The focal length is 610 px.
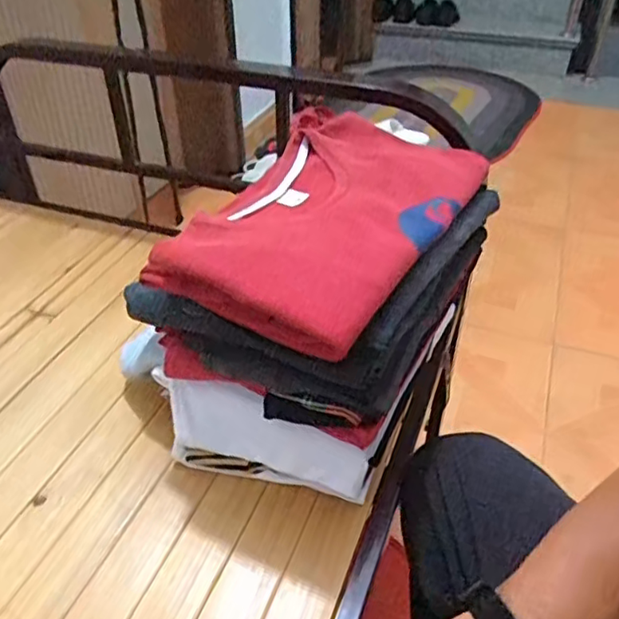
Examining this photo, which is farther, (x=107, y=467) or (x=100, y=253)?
(x=100, y=253)

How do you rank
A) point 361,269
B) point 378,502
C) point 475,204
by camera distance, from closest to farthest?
1. point 361,269
2. point 378,502
3. point 475,204

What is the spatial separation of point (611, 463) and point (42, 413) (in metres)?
0.931

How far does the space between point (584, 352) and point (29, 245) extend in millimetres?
1105

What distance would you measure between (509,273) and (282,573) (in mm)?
1273

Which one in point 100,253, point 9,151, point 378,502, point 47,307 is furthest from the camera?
point 9,151

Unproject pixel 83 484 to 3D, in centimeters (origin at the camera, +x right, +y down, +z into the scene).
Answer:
(-21.7, 16.8, 58.1)

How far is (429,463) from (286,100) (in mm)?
455

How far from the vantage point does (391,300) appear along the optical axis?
47.1 centimetres

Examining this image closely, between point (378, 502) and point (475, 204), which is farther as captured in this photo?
point (475, 204)

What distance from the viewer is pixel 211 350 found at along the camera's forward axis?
52.9 cm

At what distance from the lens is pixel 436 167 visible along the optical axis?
0.617 m

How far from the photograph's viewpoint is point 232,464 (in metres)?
0.568

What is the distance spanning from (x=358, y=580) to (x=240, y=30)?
6.364 ft

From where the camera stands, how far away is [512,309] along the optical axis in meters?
1.458

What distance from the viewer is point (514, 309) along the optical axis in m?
1.465

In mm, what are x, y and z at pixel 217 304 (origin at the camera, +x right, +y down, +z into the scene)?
(-72, -4, 475)

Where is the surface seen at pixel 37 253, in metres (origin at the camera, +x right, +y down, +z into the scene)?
(-0.392, -0.081, 0.874)

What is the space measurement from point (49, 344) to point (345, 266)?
1.398 feet

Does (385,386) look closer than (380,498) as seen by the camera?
Yes

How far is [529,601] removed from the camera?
36.3 cm

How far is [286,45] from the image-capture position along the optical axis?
1.960 m

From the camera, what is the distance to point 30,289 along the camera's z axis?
31.99 inches
